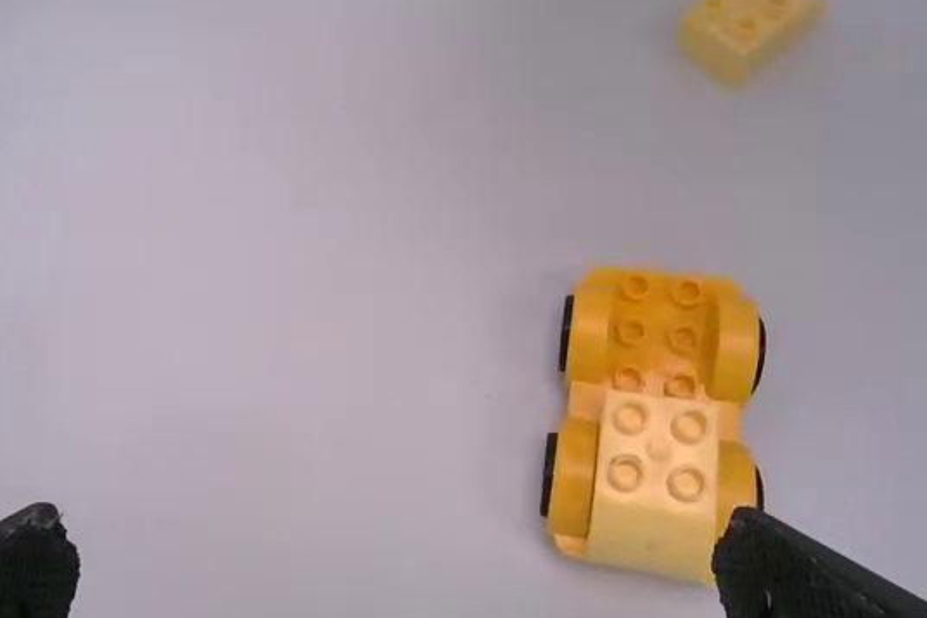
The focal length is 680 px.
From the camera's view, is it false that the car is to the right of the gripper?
No.

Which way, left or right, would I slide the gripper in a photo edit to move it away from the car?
Left.

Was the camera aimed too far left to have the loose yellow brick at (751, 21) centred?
Yes.

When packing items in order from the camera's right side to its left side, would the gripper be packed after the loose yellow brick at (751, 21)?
Yes.

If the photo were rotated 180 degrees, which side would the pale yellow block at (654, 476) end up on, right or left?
Left.

